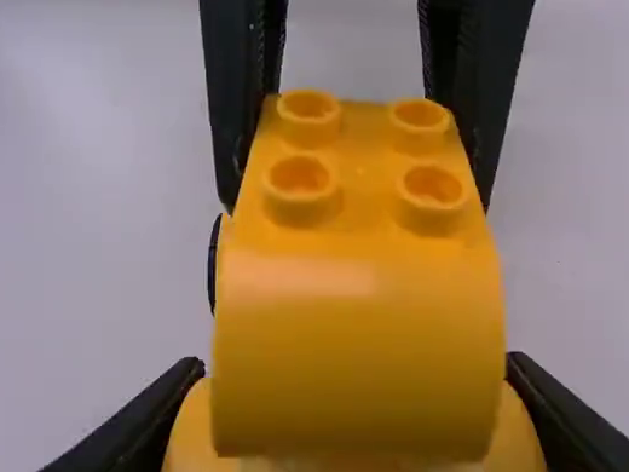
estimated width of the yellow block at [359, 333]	33 mm
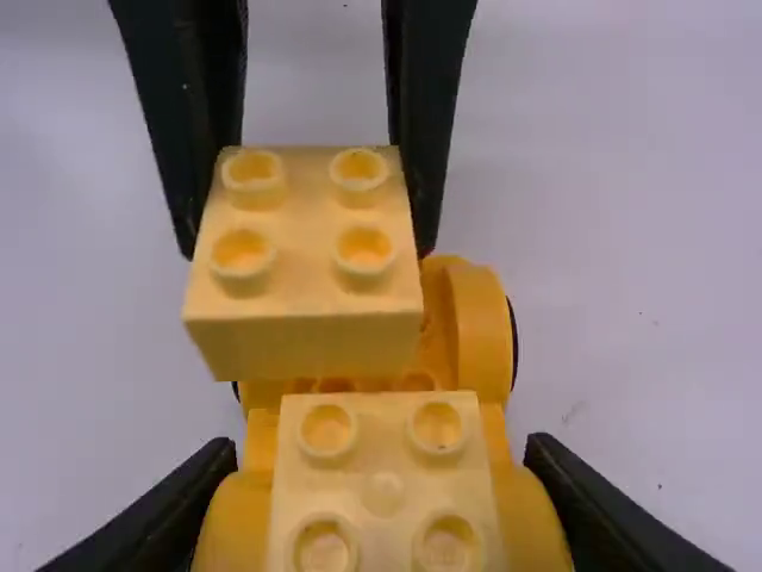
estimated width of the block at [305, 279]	31 mm
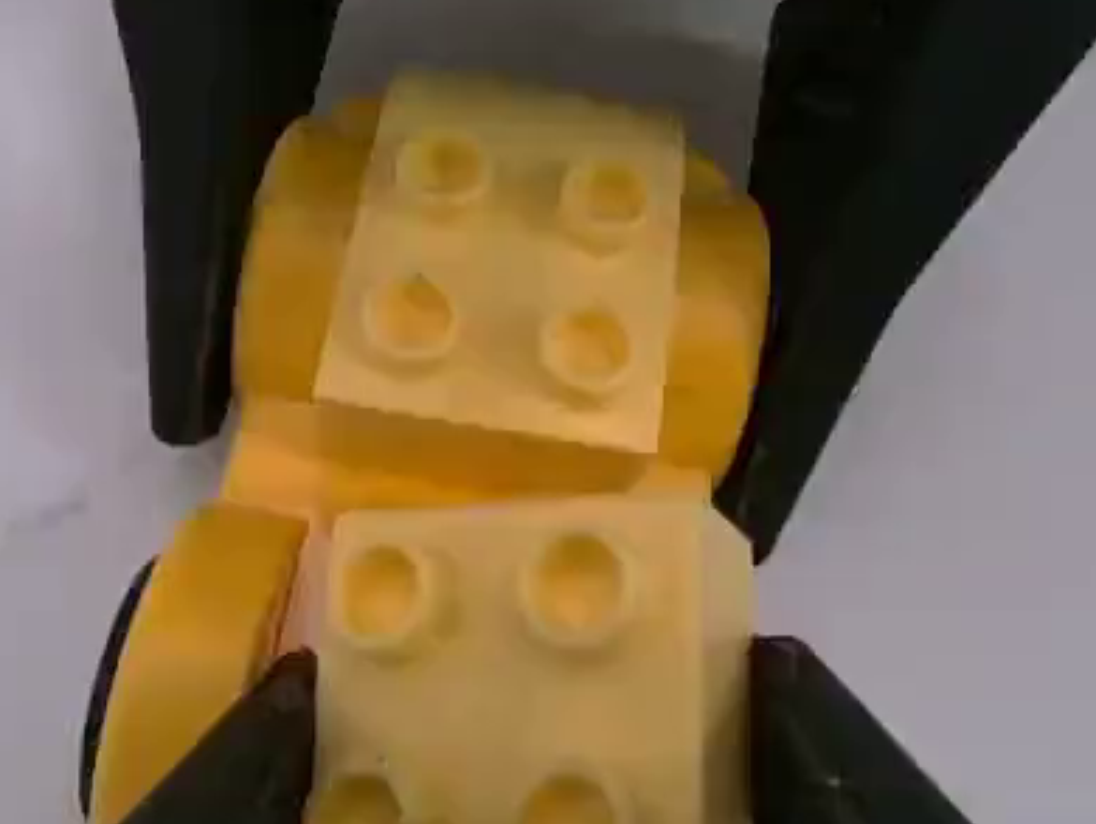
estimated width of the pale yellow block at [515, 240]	32 mm
